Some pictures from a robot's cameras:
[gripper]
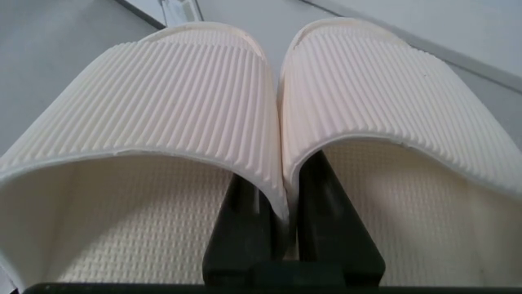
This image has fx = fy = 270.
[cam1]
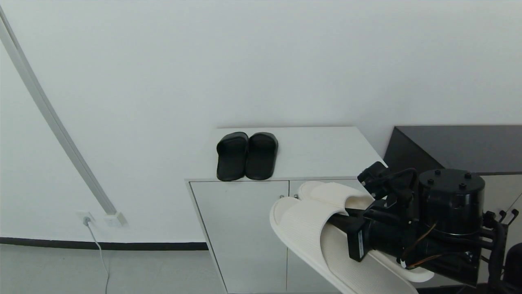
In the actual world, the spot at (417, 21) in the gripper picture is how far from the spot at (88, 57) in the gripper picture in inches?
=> 55.0
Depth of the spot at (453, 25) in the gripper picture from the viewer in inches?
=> 11.1
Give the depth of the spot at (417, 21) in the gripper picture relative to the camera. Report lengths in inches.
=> 11.3
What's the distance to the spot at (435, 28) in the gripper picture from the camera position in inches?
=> 11.2
